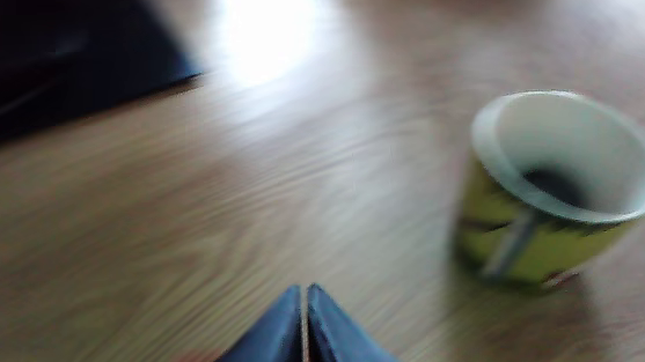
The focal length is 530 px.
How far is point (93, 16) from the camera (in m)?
0.414
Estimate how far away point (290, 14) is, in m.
0.452
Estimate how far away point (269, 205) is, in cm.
32.1
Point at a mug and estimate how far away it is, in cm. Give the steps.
Position in the image: (557, 186)
Endpoints: (541, 287), (572, 93)
Span in the image = sqrt((572 - 541)^2 + (287 - 93)^2) = 196 px
Actual span: about 10.2 cm
Depth = focal length * actual span / span in the image = 530 * 10.2 / 196 = 27.6 cm
